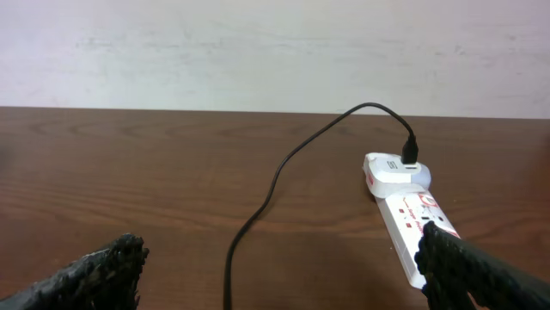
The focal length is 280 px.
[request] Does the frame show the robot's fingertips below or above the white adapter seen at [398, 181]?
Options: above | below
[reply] below
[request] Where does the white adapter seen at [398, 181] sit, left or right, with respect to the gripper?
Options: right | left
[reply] right
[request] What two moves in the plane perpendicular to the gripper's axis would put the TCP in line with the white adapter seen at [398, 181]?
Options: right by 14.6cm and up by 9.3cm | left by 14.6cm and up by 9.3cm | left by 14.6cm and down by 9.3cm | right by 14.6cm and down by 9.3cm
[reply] right by 14.6cm and down by 9.3cm
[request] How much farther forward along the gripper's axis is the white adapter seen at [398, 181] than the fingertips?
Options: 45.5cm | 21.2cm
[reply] 21.2cm
